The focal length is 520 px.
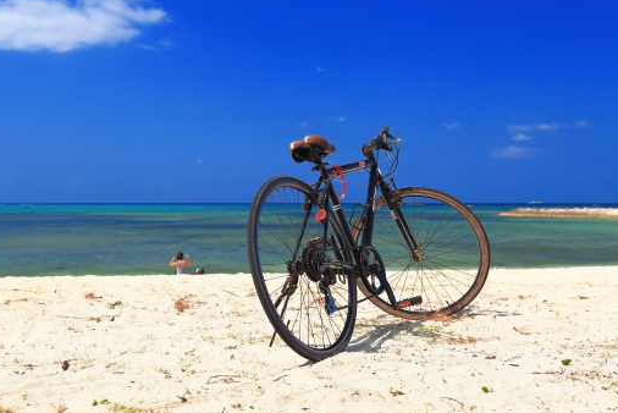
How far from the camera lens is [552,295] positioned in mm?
6629

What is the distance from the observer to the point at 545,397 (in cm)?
285

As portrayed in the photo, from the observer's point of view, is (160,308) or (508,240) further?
(508,240)

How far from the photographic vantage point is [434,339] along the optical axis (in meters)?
4.37

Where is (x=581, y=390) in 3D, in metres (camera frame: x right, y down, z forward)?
(1.50, 1.01, 2.97)

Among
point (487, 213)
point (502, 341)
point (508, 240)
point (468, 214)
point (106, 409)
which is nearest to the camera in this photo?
point (106, 409)

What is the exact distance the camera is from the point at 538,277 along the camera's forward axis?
842 cm

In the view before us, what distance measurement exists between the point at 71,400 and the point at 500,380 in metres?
2.42

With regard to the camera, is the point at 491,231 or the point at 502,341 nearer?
the point at 502,341

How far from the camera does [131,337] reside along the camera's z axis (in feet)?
14.0

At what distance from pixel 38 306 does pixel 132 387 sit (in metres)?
3.20

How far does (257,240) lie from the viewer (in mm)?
3287

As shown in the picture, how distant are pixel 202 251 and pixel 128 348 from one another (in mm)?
15703

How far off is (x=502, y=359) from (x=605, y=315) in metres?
2.30

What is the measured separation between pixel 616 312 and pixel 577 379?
2.78 metres

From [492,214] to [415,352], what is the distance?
71.5 metres

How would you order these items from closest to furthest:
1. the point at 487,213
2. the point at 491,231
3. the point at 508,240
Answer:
the point at 508,240 < the point at 491,231 < the point at 487,213

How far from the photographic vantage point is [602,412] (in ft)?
8.72

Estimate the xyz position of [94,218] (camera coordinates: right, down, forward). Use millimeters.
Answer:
(-24685, 1359, 58360)

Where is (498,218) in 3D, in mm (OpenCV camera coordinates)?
(20334, 1233, 56858)

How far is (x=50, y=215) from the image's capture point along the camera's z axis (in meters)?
67.7

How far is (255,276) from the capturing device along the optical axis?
323 cm

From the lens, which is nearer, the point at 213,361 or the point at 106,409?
the point at 106,409
